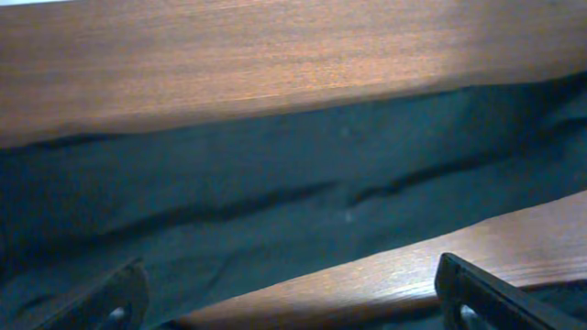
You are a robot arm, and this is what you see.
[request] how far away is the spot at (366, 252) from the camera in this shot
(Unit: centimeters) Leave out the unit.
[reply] 31.7
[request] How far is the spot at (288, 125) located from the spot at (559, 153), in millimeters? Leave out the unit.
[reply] 311
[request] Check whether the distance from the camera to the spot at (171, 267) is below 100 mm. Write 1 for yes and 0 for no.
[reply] 0
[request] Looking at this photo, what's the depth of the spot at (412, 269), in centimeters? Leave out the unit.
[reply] 32.6
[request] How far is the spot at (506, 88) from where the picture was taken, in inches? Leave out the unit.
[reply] 13.5
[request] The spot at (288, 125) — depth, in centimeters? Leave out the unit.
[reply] 32.5
